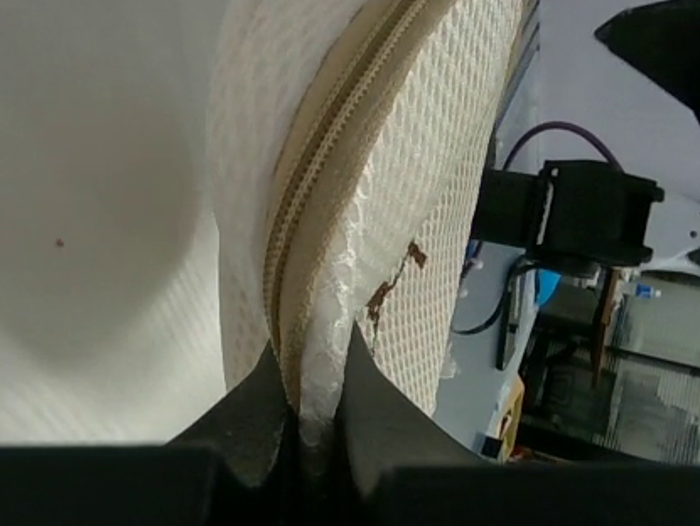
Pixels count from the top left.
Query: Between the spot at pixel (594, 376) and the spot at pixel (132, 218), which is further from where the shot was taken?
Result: the spot at pixel (594, 376)
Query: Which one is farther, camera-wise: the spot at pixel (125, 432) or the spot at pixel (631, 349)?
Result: the spot at pixel (631, 349)
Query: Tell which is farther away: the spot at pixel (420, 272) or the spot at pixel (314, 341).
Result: the spot at pixel (420, 272)
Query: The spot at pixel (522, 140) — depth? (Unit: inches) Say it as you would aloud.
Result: thirty inches
